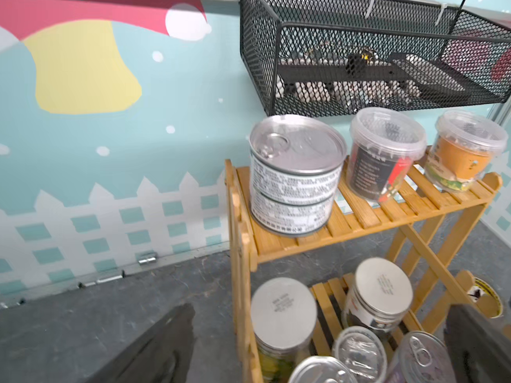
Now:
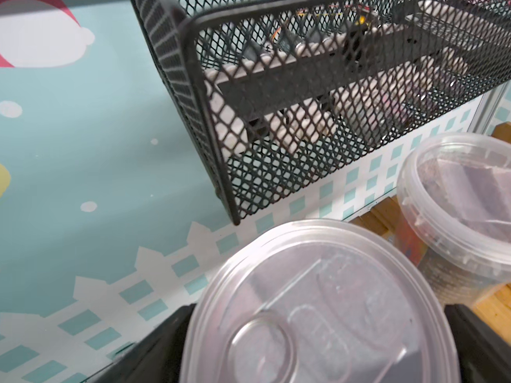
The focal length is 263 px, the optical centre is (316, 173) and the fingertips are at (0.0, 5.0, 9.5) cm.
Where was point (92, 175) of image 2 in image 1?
[180, 109]
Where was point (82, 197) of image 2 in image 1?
[170, 121]
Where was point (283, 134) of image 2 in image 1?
[302, 93]
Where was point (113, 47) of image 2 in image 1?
[220, 38]
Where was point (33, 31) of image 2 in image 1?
[185, 20]
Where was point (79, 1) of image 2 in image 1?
[212, 11]
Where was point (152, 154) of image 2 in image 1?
[218, 109]
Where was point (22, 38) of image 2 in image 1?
[179, 23]
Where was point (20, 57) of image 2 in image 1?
[174, 31]
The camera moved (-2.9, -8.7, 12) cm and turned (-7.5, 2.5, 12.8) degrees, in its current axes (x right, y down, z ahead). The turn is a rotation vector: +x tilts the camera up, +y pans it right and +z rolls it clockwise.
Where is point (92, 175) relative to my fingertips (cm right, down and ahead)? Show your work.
Match in image 1: (180, 109)
Lens distortion: small, but non-square pixels can throw off triangulation
Depth by eye ≈ 23.4 cm
Right of the camera = (x − centre x) × depth / focal length = (92 − 316) × 23.4 / 263 = -19.9 cm
Down from the camera = (y − centre y) × depth / focal length = (175 − 173) × 23.4 / 263 = 0.2 cm
Offset = (right, down, depth) − fingertips = (-19.9, 0.2, 23.4) − (0.0, 5.0, 9.5) = (-19.9, -4.8, 13.9) cm
Would closing now pinch that exact spot? no
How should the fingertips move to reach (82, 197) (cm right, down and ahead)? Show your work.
Match in image 1: (170, 121)
Lens distortion: small, but non-square pixels can throw off triangulation
Depth by eye ≈ 23.8 cm
Right of the camera = (x − centre x) × depth / focal length = (82 − 316) × 23.8 / 263 = -21.2 cm
Down from the camera = (y − centre y) × depth / focal length = (197 − 173) × 23.8 / 263 = 2.2 cm
Offset = (right, down, depth) − fingertips = (-21.2, 2.2, 23.8) − (0.0, 5.0, 9.5) = (-21.2, -2.8, 14.3) cm
Would closing now pinch that exact spot? no
